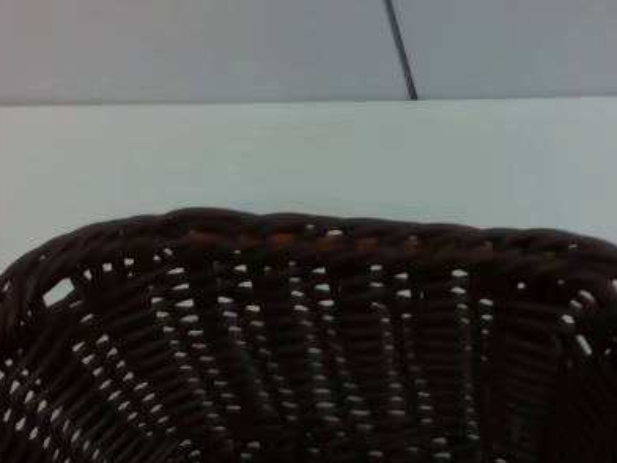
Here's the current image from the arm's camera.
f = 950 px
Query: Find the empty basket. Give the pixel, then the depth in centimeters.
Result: (321, 448), 32.9 cm
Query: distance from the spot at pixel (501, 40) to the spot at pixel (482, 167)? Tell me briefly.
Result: About 5.5 cm apart.
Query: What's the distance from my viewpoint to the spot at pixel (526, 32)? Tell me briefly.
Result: Maybe 40.2 cm.
